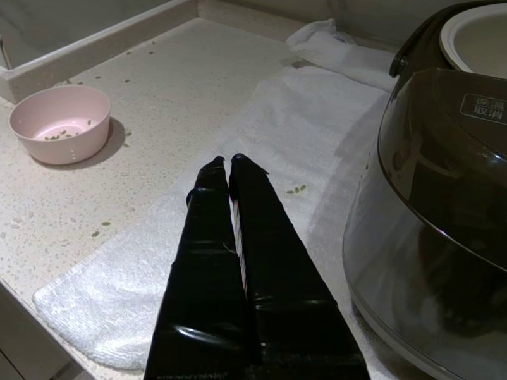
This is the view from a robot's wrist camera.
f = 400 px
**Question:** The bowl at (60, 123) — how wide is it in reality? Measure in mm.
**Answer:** 120

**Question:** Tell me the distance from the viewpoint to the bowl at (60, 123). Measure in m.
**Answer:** 0.536

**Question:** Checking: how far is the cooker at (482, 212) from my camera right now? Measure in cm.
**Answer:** 17.4

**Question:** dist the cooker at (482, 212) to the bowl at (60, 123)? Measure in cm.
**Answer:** 48.5

